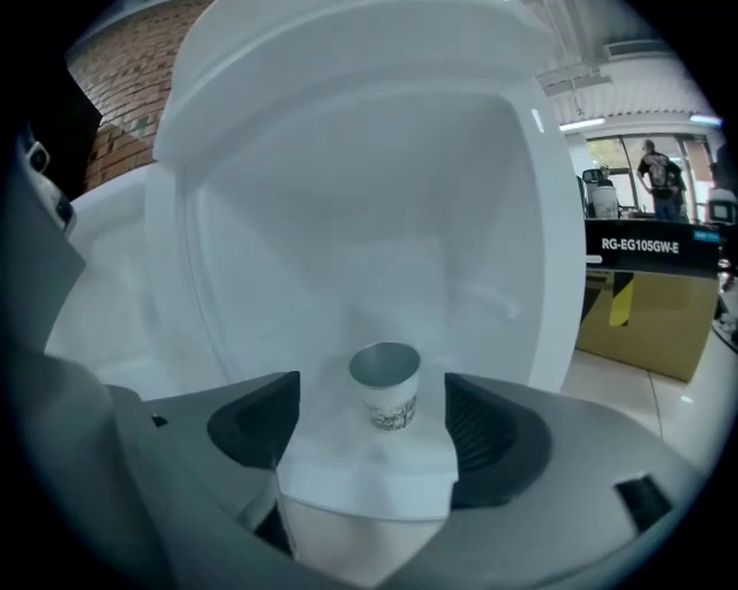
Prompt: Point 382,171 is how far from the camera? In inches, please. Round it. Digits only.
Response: 8

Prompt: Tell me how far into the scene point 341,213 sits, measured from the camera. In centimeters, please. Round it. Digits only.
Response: 25

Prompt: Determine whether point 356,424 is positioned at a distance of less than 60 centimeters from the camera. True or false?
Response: true

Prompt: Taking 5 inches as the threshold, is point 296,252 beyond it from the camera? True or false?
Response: true

